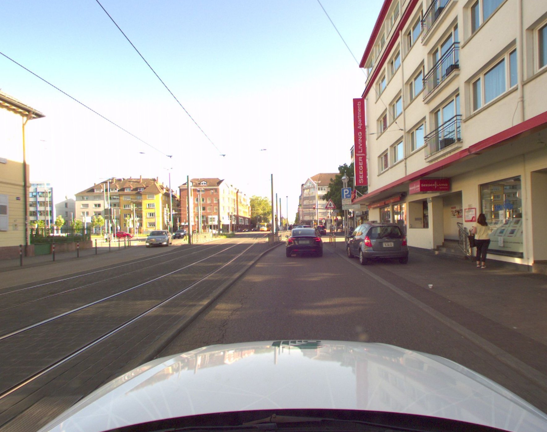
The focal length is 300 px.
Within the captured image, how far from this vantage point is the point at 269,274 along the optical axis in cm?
962

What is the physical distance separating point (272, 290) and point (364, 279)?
2769 mm

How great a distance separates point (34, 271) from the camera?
43.6 feet

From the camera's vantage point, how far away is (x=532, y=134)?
6501mm

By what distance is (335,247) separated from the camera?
20.5 meters

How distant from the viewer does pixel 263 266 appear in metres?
11.6

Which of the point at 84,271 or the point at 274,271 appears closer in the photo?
the point at 274,271

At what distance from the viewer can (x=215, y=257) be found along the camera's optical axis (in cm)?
1534

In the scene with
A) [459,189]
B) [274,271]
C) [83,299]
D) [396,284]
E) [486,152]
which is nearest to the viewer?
[83,299]

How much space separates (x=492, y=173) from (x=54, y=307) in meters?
12.4

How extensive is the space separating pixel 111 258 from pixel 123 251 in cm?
600

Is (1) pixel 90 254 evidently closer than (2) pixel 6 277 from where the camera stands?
No

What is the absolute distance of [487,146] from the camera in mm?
7490

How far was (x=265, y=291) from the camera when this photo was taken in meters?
7.12

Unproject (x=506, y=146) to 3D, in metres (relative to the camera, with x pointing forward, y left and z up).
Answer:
(7.47, -6.08, 1.79)

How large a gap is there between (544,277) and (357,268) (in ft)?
17.0

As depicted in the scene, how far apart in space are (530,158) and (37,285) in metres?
14.3

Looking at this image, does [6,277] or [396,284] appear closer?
[396,284]

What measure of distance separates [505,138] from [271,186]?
909 inches

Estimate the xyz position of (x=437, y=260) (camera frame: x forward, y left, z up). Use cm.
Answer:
(1129, -646, -172)

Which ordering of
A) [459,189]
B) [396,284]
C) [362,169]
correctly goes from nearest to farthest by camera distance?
[396,284]
[459,189]
[362,169]

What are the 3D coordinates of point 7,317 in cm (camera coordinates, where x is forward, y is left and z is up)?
(540, 453, -172)

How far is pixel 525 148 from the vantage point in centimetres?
771
